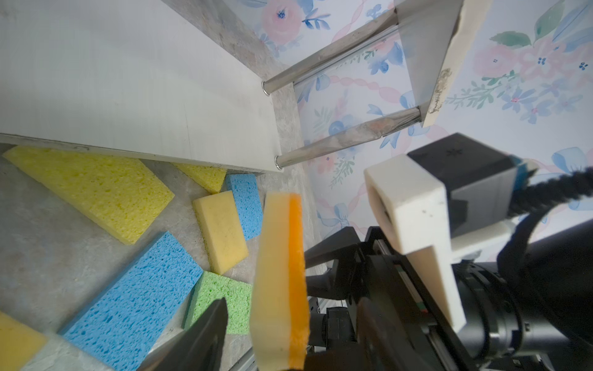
Work out how far left or right the bright yellow sponge at (96, 189) is from the claw. A rough figure will do.
8in to the left to line up with the bright yellow sponge at (96, 189).
Teleop check — nudging the hand 2in forward, would it still be short of the bright yellow sponge at (96, 189)? (Y/N)
Y.
